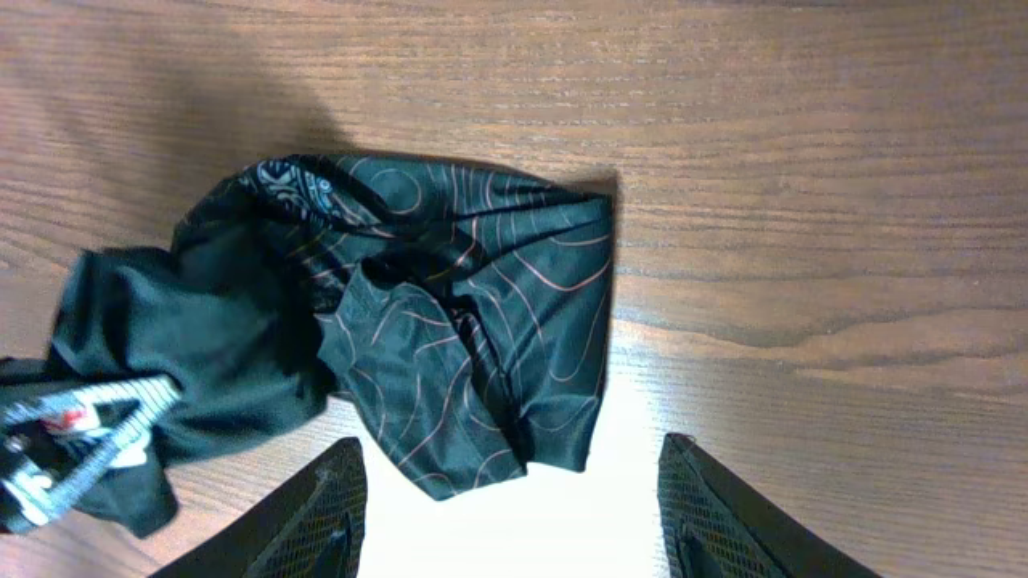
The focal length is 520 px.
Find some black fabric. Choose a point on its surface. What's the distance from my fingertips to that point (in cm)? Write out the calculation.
Where the fingertips would meet: pixel (508, 477), depth ~ 9.5 cm
Black fabric: pixel (391, 281), depth ~ 31.7 cm
Ahead = object depth - fingertip depth = 31.7 - 9.5 = 22.2 cm
Right of the fingertips ~ -7.1 cm
Down from the fingertips ~ -3.8 cm
Total distance = sqrt(ahead**2 + right**2 + down**2) = sqrt(22.2**2 + (-7.1)**2 + (-3.8)**2) = 23.6 cm
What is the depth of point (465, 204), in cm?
31.3
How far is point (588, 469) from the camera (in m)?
0.330
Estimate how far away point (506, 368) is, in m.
0.319
